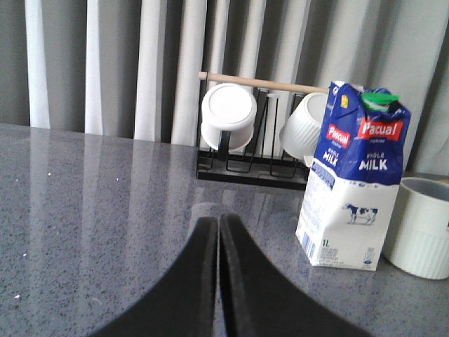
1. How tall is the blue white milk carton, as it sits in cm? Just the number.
19.0
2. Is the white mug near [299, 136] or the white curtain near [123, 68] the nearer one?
white mug
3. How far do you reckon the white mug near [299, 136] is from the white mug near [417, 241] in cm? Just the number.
24.0
